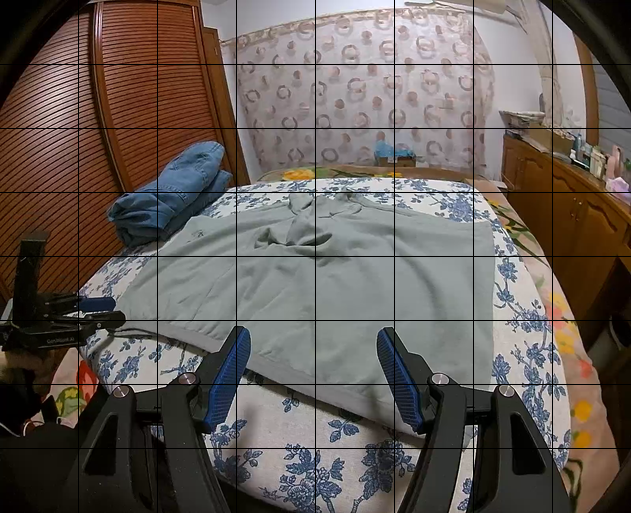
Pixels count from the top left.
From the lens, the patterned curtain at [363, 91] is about 1.60 m away.
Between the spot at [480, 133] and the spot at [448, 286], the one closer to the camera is the spot at [448, 286].
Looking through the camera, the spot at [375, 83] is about 1.54 m away.
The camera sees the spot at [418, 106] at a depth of 1.56 m.
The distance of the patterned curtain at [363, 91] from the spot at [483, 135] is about 1.08 m.
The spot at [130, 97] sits 0.68 m from the camera.
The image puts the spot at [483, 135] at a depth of 1.51 m.
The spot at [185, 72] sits 0.93 m from the camera.
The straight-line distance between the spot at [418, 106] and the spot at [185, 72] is 1.68 m.
